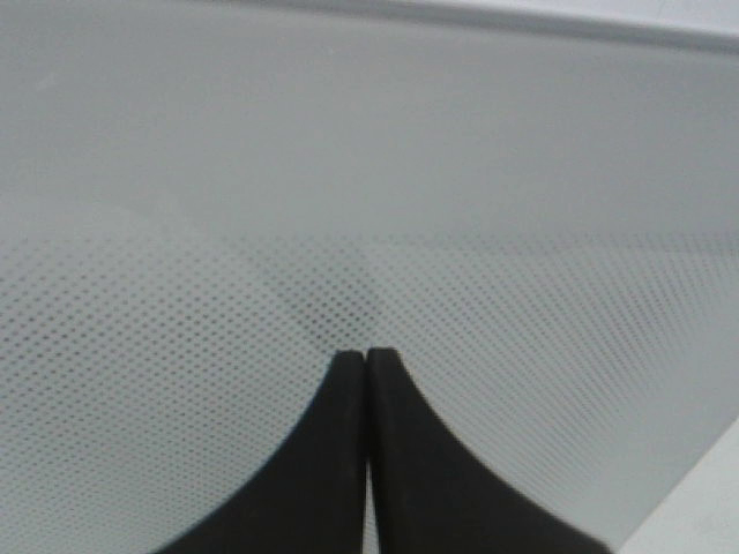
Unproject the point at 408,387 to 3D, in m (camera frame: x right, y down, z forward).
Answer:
(0.007, 0.024, 0.099)

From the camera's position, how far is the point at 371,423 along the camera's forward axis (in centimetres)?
9.5

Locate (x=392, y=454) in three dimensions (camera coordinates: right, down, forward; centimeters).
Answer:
(0.3, 2.8, 8.0)

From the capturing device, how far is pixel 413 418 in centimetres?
8.9

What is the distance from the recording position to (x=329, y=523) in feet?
0.207

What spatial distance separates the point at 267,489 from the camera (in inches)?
2.81

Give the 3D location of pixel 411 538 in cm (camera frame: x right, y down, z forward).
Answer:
(0.5, 3.0, 5.9)

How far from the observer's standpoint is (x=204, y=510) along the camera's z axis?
0.211 m

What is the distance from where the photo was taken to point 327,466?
0.076 m

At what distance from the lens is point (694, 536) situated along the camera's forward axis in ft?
1.032

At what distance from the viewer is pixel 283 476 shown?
7.4cm

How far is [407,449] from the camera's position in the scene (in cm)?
8.0
